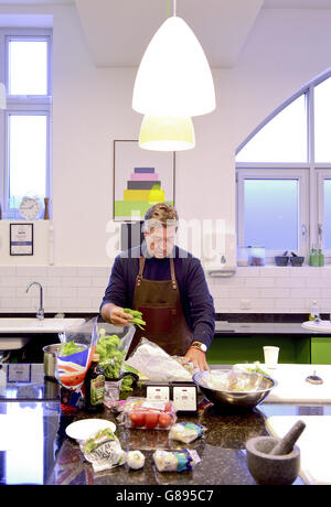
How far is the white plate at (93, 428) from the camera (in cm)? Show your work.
Endpoints: (65, 434), (114, 423)
True span ≈ 16.9 cm
Span in pixels = √((114 - 65)² + (434 - 423)²) = 50 px
Focal length ≈ 440 px
Distance from the camera = focal length · true span / span in pixels = 440 · 16.9 / 50 = 148.7 cm
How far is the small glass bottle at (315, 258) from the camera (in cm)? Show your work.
Endpoints: (314, 248), (314, 266)
True span ≈ 18.9 cm
Span in pixels = 266 - 248 = 18 px
Distance from the camera = focal length · true span / span in pixels = 440 · 18.9 / 18 = 462.0 cm
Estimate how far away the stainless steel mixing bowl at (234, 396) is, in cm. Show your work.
Endpoints: (194, 382), (275, 384)
True span ≈ 30.7 cm
Span in pixels = √((275 - 194)² + (384 - 382)²) = 81 px
Distance from the camera = focal length · true span / span in pixels = 440 · 30.7 / 81 = 166.8 cm
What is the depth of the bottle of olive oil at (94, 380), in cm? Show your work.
Endpoints: (94, 355), (94, 411)
True span ≈ 21.4 cm
Span in pixels = 411 - 355 = 56 px
Distance from the camera = focal length · true span / span in pixels = 440 · 21.4 / 56 = 168.1 cm
